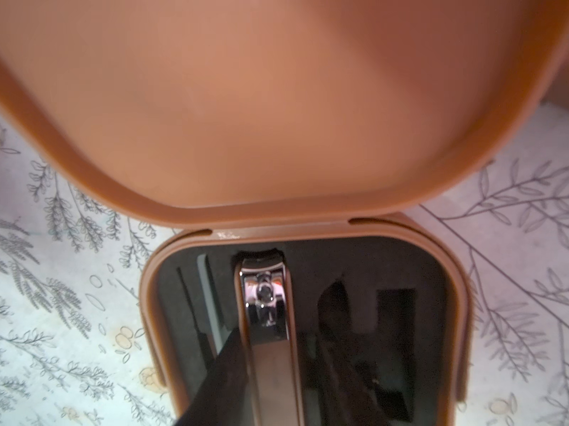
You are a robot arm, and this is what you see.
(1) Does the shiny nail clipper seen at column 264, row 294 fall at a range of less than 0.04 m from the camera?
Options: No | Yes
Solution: No
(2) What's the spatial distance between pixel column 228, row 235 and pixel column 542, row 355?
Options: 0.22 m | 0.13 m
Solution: 0.13 m
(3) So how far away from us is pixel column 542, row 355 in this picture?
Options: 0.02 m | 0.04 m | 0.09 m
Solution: 0.09 m
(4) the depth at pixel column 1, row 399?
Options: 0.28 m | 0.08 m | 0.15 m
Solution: 0.15 m
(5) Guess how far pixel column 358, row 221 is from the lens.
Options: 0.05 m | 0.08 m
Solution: 0.08 m
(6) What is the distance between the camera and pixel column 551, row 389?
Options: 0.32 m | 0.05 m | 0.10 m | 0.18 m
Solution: 0.10 m
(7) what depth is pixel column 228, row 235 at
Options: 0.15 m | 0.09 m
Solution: 0.09 m
